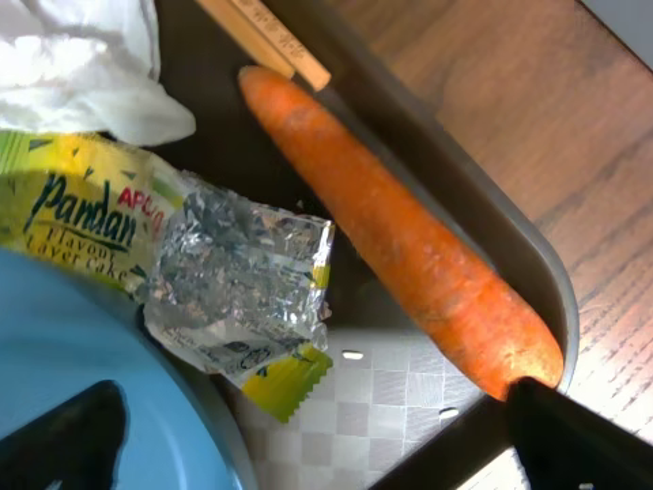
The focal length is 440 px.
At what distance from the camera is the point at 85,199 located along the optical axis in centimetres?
15.6

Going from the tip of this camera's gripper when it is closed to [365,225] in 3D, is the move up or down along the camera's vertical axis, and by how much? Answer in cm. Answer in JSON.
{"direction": "up", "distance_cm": 4.0}

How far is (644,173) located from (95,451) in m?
0.175

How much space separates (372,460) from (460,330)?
0.066 metres

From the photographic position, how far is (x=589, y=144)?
0.489 ft

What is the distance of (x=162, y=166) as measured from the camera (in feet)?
0.470

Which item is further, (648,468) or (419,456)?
(419,456)

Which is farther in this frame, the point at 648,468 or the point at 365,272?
the point at 365,272

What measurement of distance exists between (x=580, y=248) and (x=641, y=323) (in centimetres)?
3.2

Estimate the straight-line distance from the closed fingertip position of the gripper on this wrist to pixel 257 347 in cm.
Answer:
2.3

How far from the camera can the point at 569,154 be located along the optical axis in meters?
0.150

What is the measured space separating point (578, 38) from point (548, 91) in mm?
19

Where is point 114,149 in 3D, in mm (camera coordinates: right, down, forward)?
(-73, -33, 150)

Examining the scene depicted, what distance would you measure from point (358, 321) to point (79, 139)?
0.384 feet

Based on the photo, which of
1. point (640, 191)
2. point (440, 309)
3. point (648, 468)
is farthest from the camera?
point (640, 191)

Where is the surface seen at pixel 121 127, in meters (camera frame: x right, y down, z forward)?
(-0.069, -0.040, 0.147)

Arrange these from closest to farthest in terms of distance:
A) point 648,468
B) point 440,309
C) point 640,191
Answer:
point 648,468 < point 440,309 < point 640,191

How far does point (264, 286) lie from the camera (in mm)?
155

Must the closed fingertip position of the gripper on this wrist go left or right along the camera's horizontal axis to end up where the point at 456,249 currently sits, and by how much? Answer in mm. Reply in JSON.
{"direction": "right", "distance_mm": 40}

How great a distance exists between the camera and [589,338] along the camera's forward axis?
0.152 metres

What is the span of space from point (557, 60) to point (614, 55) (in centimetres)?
1.8

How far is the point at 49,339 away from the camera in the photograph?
0.543 feet

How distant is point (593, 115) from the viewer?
0.148 meters

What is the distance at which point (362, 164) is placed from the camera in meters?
0.132

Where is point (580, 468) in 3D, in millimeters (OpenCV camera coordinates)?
(42, 37, 74)

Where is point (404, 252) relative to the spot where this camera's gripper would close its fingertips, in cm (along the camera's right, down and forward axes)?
(2.6, -3.2, 3.3)

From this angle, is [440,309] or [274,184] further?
[274,184]
